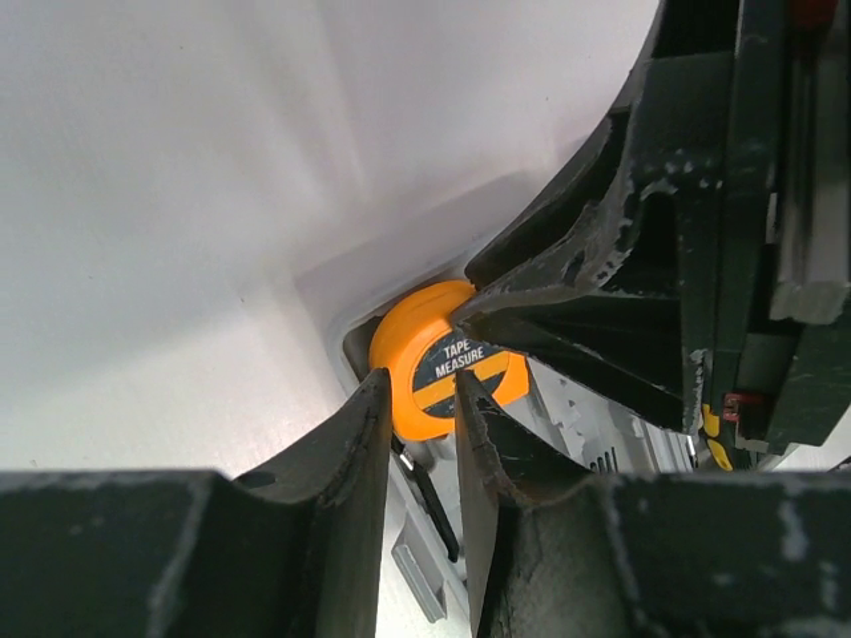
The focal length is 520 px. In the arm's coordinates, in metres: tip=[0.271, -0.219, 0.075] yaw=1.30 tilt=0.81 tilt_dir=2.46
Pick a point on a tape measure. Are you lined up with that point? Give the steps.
Tape measure: pixel (418, 346)
Going straight down, the gripper lands at: (375, 354)
Offset right in the picture ≈ 0.012 m
Offset up in the picture ≈ 0.004 m
Picture right, in the arm's axes = (cos(yaw), sin(yaw)) = (cos(1.30), sin(1.30)) = (0.267, 0.964)
Picture up, in the arm's axes = (-sin(yaw), cos(yaw)) = (-0.964, 0.267)
Move = offset right · picture right + offset up · picture up = 0.012 · (0.267, 0.964) + 0.004 · (-0.964, 0.267) = (-0.001, 0.013) m
New position = tip + move = (0.271, -0.219) + (-0.001, 0.013) = (0.270, -0.206) m
Distance to move = √((-0.001)² + 0.013²) = 0.013 m
Lined up (within 0.02 m)? 0.013 < 0.02, so yes
